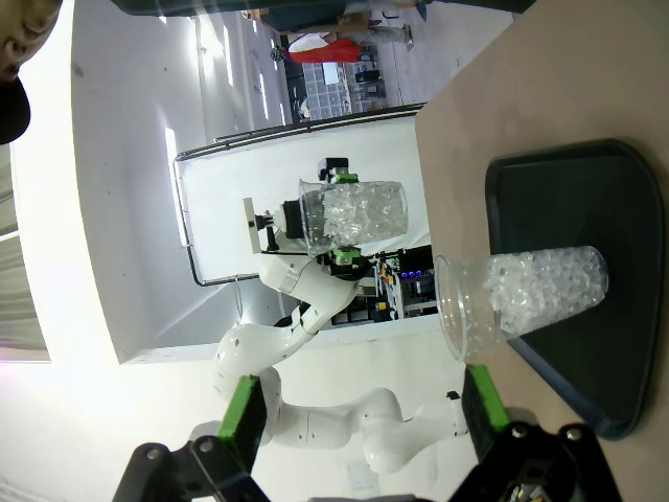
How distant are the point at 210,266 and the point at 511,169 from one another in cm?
234.7

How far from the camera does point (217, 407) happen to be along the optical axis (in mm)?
2009

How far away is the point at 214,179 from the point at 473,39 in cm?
203.4

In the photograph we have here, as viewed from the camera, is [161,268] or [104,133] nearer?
[104,133]

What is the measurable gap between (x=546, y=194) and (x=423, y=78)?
3756 mm

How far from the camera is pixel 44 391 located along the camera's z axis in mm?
2125

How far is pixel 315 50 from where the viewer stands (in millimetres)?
3708

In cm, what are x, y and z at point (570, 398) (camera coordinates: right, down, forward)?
(25.5, 14.7, 33.1)

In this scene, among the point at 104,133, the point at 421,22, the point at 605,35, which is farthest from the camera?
the point at 421,22

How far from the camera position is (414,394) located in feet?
6.17

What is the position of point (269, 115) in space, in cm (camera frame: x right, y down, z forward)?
(-125.7, -282.7, 672.0)

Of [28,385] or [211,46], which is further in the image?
[211,46]

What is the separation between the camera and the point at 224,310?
3.91 meters

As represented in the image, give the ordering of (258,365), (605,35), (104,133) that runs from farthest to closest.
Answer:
(104,133)
(258,365)
(605,35)

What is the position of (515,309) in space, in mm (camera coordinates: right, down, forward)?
(141, 36, 266)

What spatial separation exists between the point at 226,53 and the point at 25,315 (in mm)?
4352

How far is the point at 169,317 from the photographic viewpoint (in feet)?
9.10

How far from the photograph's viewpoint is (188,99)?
3510 mm

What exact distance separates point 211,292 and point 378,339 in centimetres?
230.0

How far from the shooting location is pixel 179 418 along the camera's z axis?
204.5 cm

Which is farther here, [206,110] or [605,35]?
[206,110]

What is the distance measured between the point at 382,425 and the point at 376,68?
250.92 inches

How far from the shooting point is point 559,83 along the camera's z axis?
28.3cm
